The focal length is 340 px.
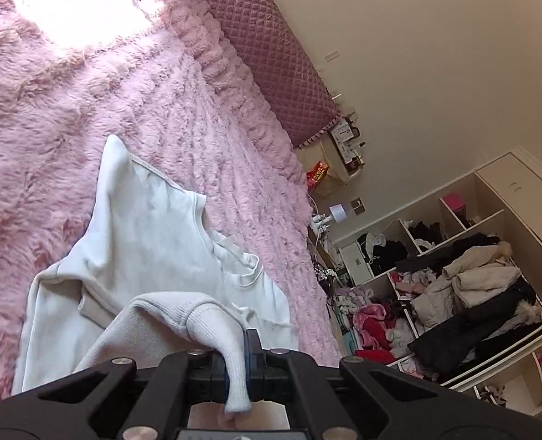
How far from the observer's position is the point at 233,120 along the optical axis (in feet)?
4.740

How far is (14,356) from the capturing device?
0.487 feet

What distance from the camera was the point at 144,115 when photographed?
20.79 inches

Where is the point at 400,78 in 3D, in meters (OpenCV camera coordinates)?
(0.958, -1.053, 2.233)

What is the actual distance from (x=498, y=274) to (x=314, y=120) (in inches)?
67.24

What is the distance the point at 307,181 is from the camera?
2.095m

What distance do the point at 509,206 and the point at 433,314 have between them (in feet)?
3.869

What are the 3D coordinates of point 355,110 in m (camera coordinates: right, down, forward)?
(0.622, -0.804, 2.361)

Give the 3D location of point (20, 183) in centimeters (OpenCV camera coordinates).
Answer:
(-19.7, -3.5, 21.7)

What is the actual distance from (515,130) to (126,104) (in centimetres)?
338.3

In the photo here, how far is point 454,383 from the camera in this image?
68.50 inches

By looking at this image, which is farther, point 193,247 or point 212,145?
point 212,145

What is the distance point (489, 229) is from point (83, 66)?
10.004ft

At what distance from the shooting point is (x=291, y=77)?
190.5 cm

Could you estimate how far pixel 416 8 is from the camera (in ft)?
6.248

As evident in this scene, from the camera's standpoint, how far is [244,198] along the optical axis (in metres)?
0.857

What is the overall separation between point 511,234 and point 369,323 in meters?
1.500

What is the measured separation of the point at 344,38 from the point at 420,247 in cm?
182.3

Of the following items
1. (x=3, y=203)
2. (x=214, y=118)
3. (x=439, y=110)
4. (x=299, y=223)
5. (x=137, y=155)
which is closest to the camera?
(x=3, y=203)

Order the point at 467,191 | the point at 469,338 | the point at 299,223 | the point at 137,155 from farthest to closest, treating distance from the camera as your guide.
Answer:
the point at 467,191, the point at 469,338, the point at 299,223, the point at 137,155

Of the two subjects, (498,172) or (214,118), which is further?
(498,172)

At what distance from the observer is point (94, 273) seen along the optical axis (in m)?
0.240

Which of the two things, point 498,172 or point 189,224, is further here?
point 498,172
